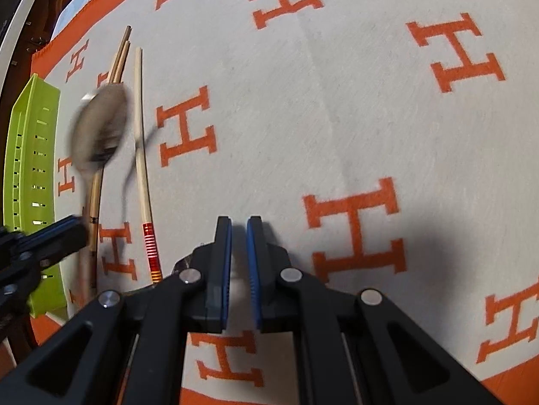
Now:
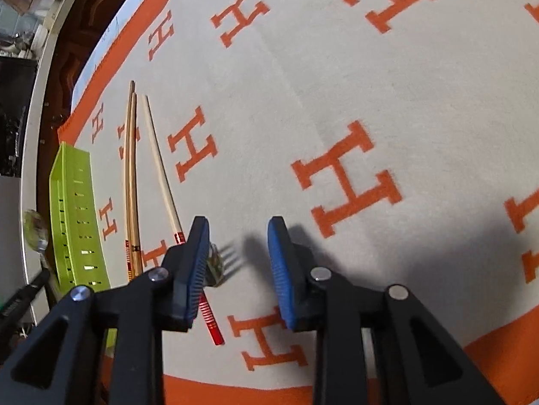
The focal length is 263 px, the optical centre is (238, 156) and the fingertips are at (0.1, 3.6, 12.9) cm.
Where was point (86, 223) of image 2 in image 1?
[42, 171]
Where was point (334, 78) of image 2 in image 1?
[377, 120]
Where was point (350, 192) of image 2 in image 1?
[359, 248]
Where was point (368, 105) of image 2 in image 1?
[405, 166]
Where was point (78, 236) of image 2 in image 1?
[31, 185]
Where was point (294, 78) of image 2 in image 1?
[332, 100]
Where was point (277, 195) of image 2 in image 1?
[278, 224]
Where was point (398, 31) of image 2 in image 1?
[458, 98]
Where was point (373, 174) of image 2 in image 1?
[388, 238]
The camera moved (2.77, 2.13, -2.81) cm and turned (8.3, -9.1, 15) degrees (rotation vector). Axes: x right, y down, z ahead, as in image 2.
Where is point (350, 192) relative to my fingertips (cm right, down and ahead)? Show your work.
Match in image 1: (359, 248)
Lens distortion: too large to triangulate
Depth by eye ≈ 11.8 cm
Right of the camera ≈ 5.4 cm
Down from the camera ≈ 1.8 cm
From the fingertips = (right, down, depth) − fingertips = (5.4, 1.8, 11.8) − (0.1, 3.6, 12.9) = (5.3, -1.8, -1.1) cm
Would closing now pinch that exact spot? no
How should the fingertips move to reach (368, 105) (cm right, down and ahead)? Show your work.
Match in image 1: (405, 166)
Lens distortion: too large to triangulate
Depth by eye ≈ 11.8 cm
Right of the camera ≈ 6.5 cm
Down from the camera ≈ -2.5 cm
From the fingertips = (right, down, depth) − fingertips = (6.5, -2.5, 11.8) − (0.1, 3.6, 12.9) = (6.4, -6.1, -1.1) cm
Would closing now pinch that exact spot? no
